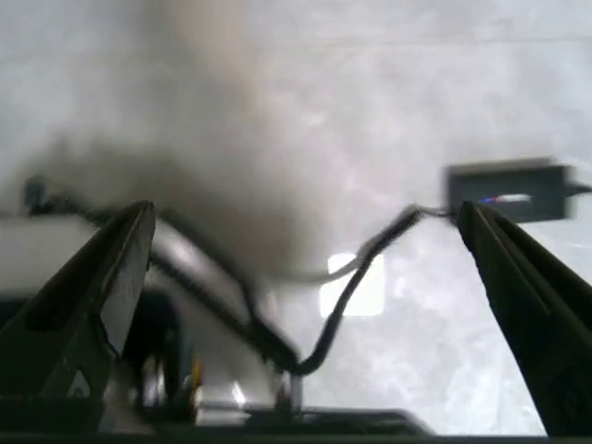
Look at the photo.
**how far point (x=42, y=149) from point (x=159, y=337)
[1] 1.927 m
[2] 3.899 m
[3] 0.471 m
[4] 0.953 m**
[3]

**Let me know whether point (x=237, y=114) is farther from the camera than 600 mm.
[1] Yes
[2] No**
[1]

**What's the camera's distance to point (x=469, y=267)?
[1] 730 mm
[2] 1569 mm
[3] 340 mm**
[1]

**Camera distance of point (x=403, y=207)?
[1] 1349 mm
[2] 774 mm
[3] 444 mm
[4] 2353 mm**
[2]

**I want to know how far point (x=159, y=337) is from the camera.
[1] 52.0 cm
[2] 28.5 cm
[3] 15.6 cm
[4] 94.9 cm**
[1]

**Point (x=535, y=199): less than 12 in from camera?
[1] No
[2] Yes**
[1]

